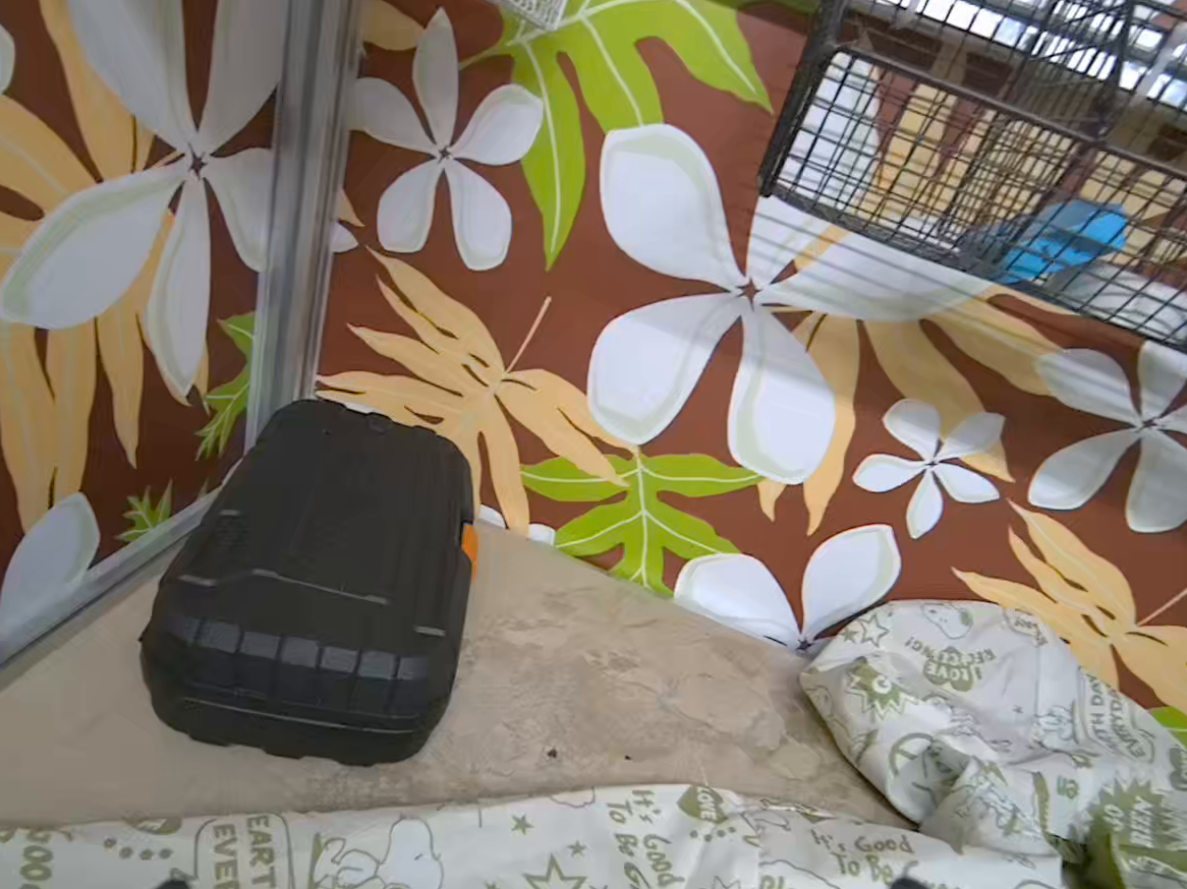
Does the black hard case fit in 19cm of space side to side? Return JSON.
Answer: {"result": true}
